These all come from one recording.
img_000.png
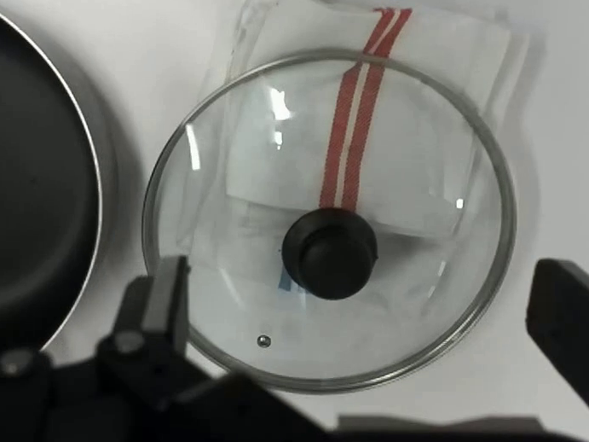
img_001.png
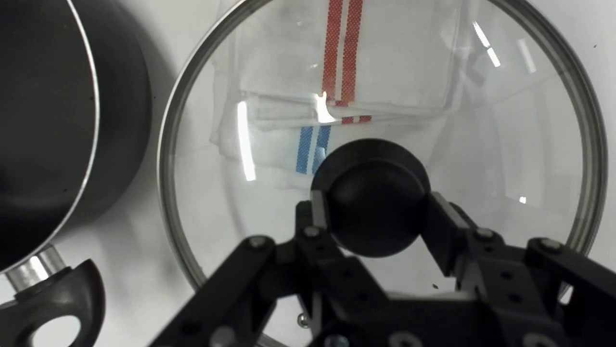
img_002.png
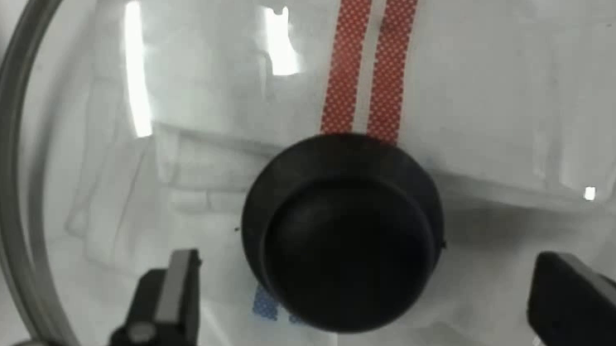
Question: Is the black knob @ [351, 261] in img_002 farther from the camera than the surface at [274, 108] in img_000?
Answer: no

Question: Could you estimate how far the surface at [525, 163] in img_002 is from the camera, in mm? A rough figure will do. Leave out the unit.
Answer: 220

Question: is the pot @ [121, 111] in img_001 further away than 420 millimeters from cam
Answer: no

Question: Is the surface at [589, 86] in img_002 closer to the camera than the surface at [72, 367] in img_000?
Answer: no

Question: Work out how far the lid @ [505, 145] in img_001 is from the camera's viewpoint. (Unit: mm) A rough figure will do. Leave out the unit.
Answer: 306

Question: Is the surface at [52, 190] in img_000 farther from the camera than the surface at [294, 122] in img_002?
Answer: yes

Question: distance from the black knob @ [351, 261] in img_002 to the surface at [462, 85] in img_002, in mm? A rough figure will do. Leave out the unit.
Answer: 77

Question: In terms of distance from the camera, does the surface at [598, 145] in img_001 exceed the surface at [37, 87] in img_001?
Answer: no

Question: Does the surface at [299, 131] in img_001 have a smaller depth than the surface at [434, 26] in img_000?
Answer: yes

